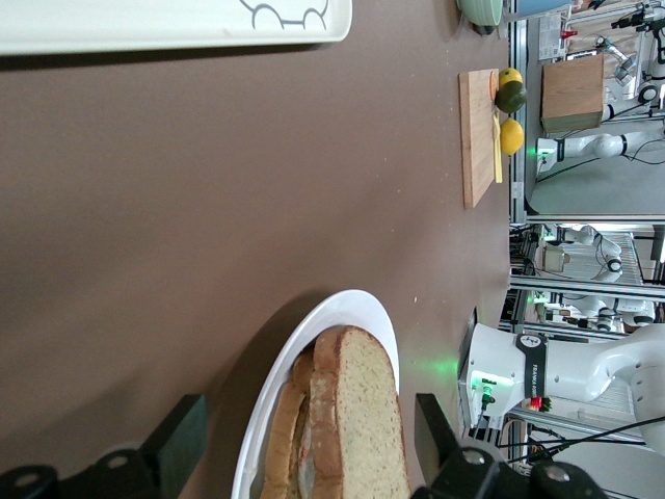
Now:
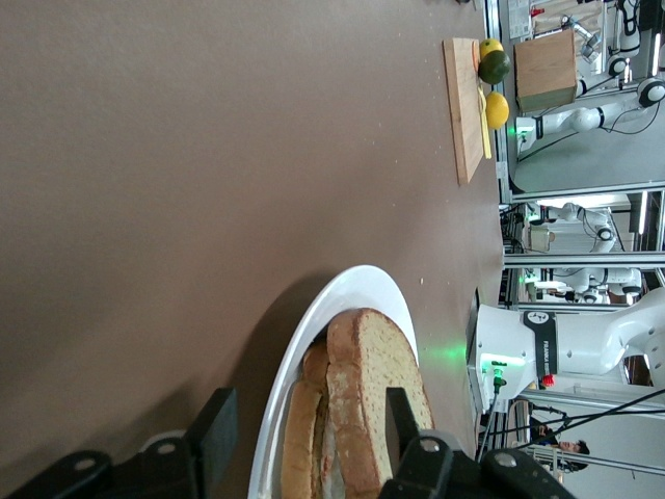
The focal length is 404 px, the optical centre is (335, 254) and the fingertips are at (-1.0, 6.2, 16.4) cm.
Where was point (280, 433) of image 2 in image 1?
[268, 423]
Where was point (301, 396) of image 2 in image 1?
[289, 395]
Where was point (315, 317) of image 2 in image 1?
[305, 331]
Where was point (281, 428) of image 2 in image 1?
[269, 419]
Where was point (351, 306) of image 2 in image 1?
[339, 322]
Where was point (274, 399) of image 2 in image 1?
[264, 396]
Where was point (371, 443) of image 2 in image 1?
[339, 438]
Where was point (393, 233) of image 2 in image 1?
[389, 256]
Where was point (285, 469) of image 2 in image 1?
[269, 452]
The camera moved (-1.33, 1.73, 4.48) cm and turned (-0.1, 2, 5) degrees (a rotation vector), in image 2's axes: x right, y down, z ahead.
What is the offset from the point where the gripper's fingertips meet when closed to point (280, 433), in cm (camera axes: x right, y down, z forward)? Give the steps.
Match in image 1: (268, 423)
Lens distortion: small
Without the rotation = (268, 423) rotated by (0.1, -2, -5) degrees = (269, 429)
Shift in x = 269 − 280 = -11 px
Pixels from centre = 269 − 335 = -66 px
Depth = (focal length × move right − pixels from centre × move ahead) ÷ shift = (404 × (-1.33) − (-66) × 4.48) ÷ (-11) = (-537.32 − (-295.68)) ÷ (-11) = -241.64 ÷ (-11) = 22.0 cm
Right of the camera = (x − centre x) × depth ÷ focal length = (280 − 335) × 22.0 ÷ 404 = -3.0 cm
Down from the camera = (y − centre y) × depth ÷ focal length = (433 − 254) × 22.0 ÷ 404 = 9.7 cm
From the fingertips = (right, down, depth) − fingertips = (-3.0, 9.7, 22.0) − (-1.0, 6.2, 16.4) = (-2.0, 3.5, 5.6) cm
If I closed now, would that point be between the fingertips? no
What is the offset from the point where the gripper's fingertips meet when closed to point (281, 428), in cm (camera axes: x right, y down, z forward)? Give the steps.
Match in image 1: (269, 419)
Lens distortion: small
Without the rotation = (269, 419) rotated by (0.1, -2, -5) degrees = (269, 425)
Shift in x = 269 − 281 = -12 px
Pixels from centre = 269 − 335 = -66 px
Depth = (focal length × move right − pixels from centre × move ahead) ÷ shift = (404 × (-1.33) − (-66) × 4.48) ÷ (-12) = (-537.32 − (-295.68)) ÷ (-12) = -241.64 ÷ (-12) = 20.1 cm
Right of the camera = (x − centre x) × depth ÷ focal length = (281 − 335) × 20.1 ÷ 404 = -2.7 cm
Down from the camera = (y − centre y) × depth ÷ focal length = (428 − 254) × 20.1 ÷ 404 = 8.7 cm
From the fingertips = (right, down, depth) − fingertips = (-2.7, 8.7, 20.1) − (-1.0, 6.2, 16.4) = (-1.7, 2.5, 3.7) cm
If I closed now, would that point be between the fingertips? no
